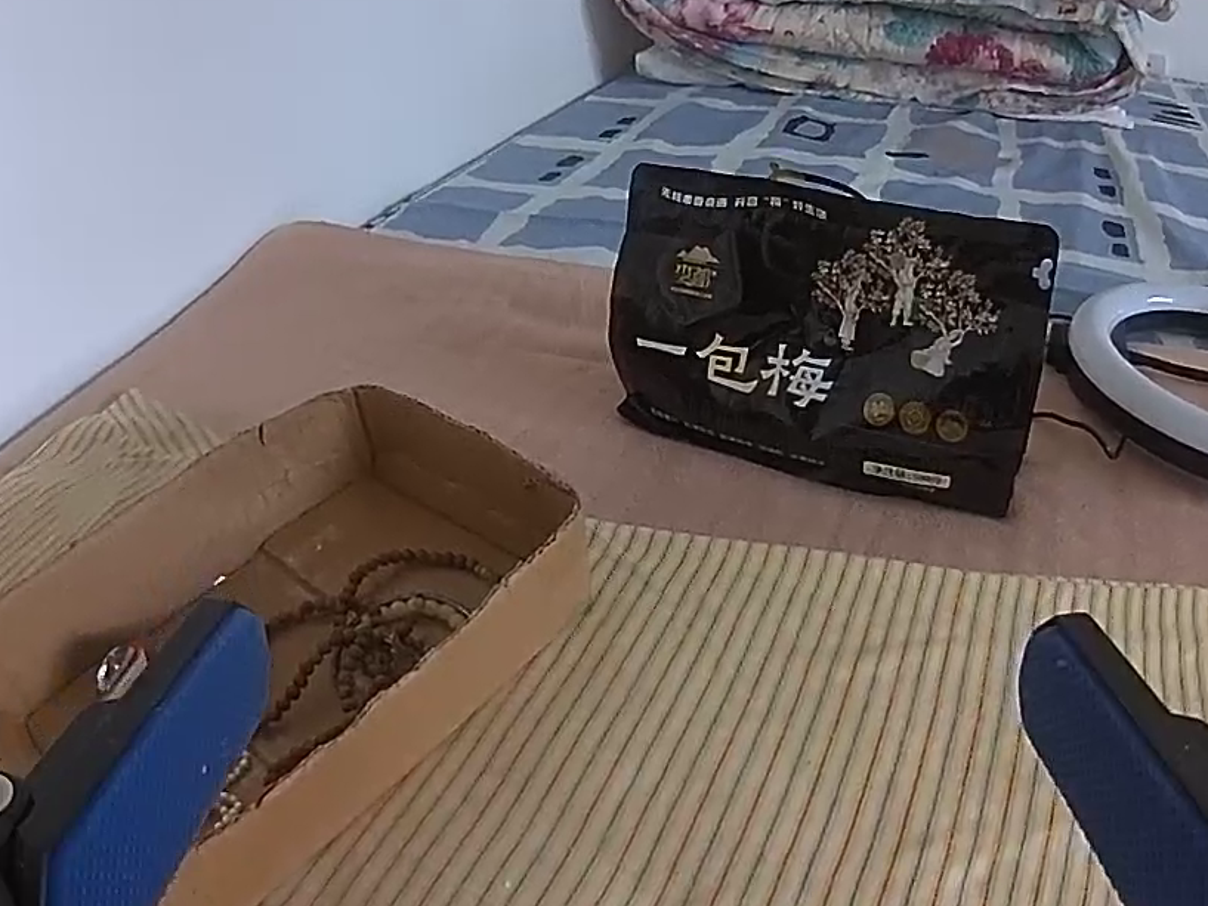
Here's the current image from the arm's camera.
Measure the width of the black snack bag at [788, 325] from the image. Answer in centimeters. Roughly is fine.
15 centimeters

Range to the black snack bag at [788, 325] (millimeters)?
474 millimeters

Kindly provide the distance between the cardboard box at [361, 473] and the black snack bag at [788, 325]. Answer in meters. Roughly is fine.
0.24 meters

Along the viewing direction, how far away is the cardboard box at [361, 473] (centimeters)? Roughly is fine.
48 centimeters

